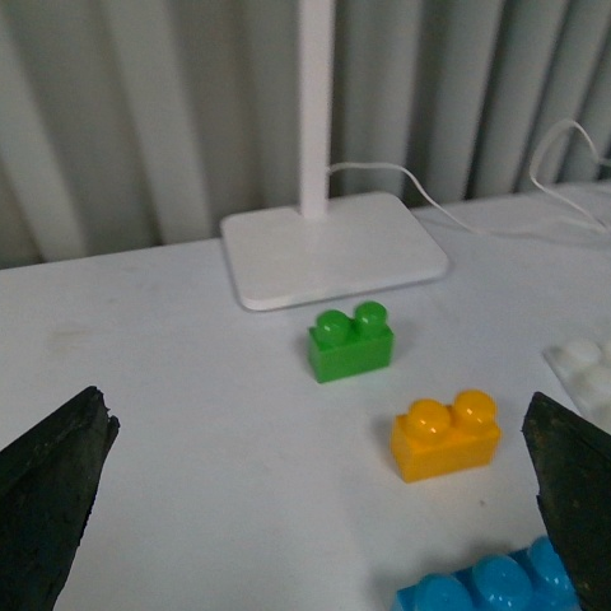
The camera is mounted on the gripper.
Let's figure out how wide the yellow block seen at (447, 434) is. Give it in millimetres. About 73 millimeters.
